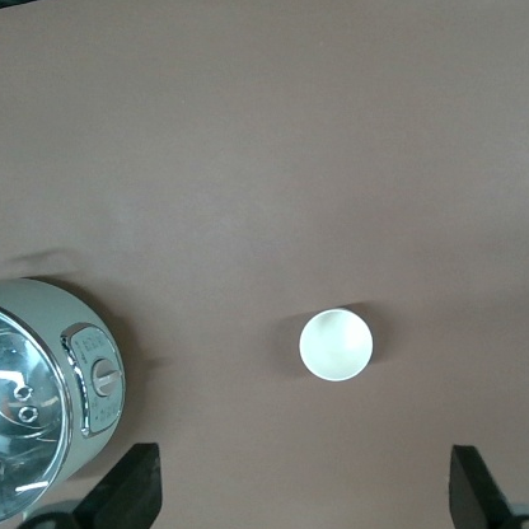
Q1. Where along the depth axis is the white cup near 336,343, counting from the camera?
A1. Around 59.1 cm

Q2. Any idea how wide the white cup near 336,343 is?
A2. Around 8.4 cm

